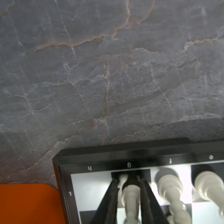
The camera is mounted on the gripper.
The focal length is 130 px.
Question: Side offset from my fingertips to the orange tray at [0, 203]? Give it in m.
Answer: 0.102 left

Question: please estimate depth for the orange tray at [0, 203]
Give it in m. Number only.
Answer: 0.099

Question: gripper cam: up or down to line up with the orange tray at [0, 203]?
Answer: down

